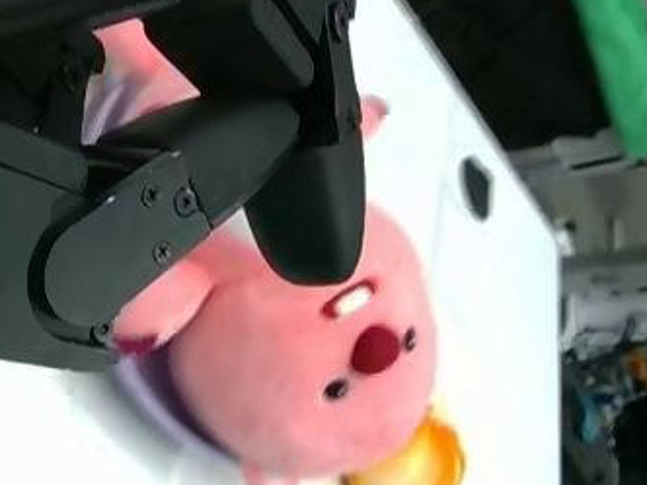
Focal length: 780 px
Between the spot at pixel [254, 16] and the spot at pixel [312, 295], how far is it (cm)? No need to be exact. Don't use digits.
Nineteen centimetres.
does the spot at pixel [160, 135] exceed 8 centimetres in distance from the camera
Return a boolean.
True
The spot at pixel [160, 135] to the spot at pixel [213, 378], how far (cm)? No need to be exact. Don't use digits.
Twenty centimetres.
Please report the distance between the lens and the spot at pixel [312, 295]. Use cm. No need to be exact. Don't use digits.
Thirty centimetres.
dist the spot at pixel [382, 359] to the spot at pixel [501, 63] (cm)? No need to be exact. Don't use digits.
Seventy-nine centimetres.
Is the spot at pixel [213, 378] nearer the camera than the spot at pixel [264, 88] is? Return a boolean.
False
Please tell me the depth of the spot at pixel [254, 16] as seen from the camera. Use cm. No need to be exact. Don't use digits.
Twelve centimetres.
